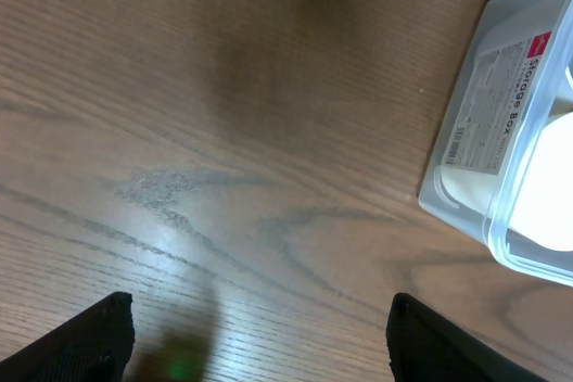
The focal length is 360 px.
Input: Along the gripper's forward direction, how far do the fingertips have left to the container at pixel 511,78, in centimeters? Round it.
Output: 13 cm.
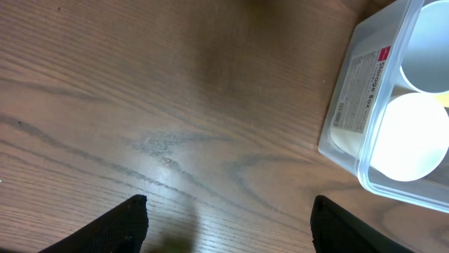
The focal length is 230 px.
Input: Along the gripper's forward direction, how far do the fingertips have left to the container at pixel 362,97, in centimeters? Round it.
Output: 14 cm.
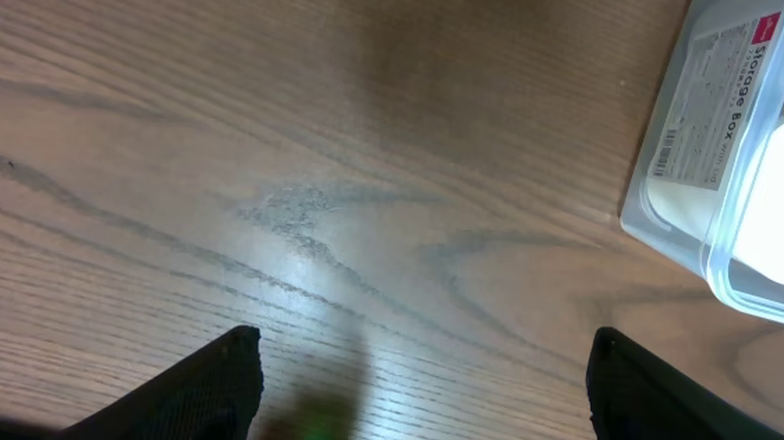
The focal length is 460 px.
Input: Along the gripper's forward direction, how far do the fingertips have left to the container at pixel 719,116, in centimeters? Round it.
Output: 12 cm.
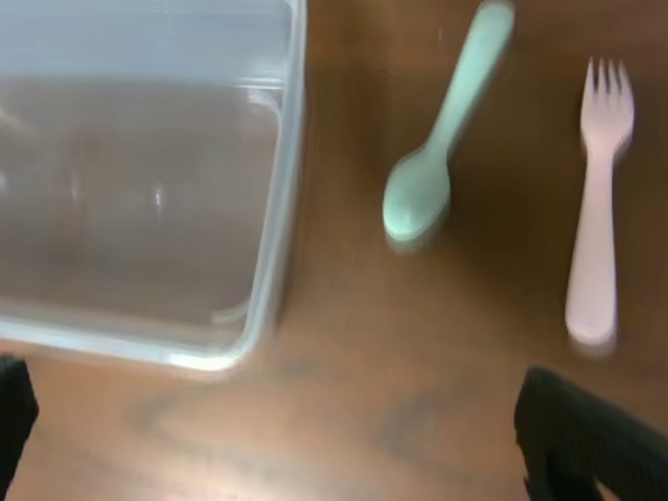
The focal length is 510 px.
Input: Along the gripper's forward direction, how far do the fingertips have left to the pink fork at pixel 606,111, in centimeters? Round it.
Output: 21 cm.
